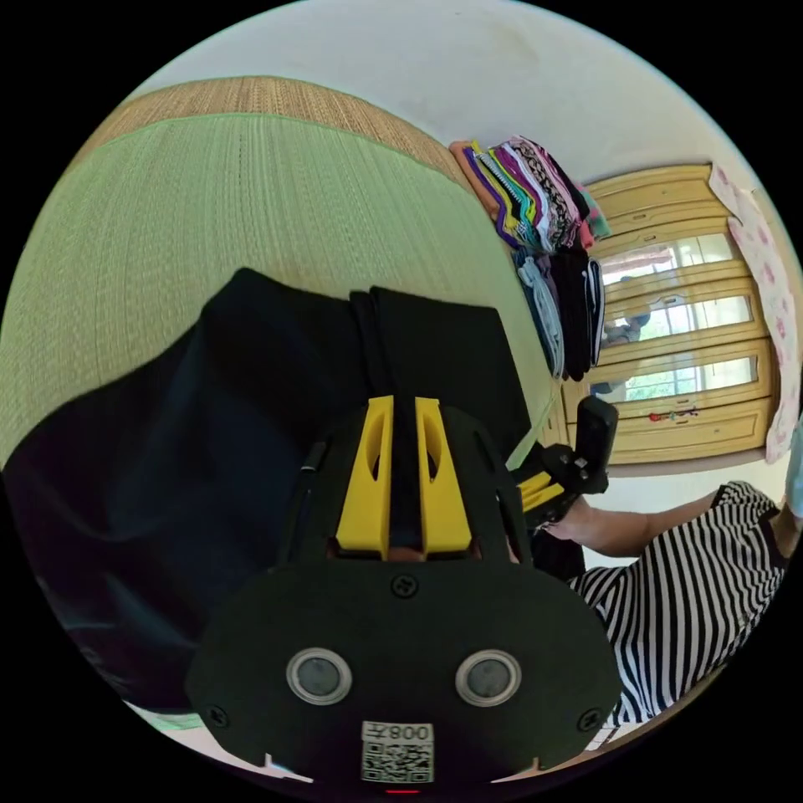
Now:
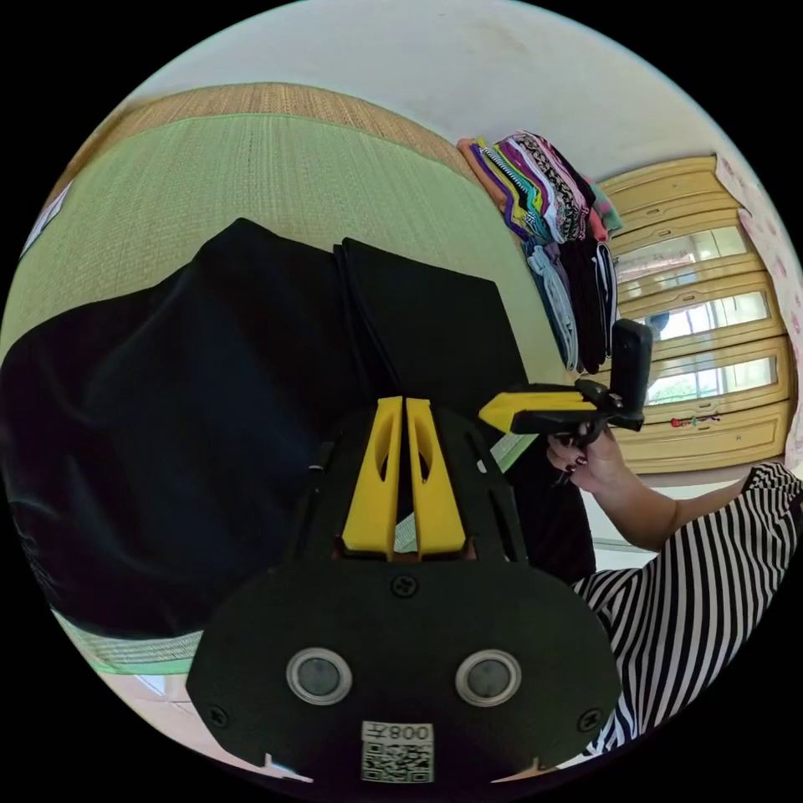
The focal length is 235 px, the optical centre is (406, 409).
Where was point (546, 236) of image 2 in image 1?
[536, 245]
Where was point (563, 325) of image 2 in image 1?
[550, 336]
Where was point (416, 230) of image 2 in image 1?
[421, 257]
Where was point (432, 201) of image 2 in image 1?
[432, 219]
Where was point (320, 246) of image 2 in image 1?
[335, 293]
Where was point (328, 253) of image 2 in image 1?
[344, 301]
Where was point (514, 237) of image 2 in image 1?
[504, 247]
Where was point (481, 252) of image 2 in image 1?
[479, 272]
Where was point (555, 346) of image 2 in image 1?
[543, 357]
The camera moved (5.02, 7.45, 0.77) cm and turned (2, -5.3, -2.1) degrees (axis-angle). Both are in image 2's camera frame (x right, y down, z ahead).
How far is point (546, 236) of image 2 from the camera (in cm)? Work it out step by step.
In image 1: (536, 245)
Lens distortion: too large to triangulate
Depth ≈ 65.2 cm
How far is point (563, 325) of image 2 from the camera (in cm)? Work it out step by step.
In image 1: (550, 336)
Lens distortion: too large to triangulate
Depth ≈ 67.9 cm
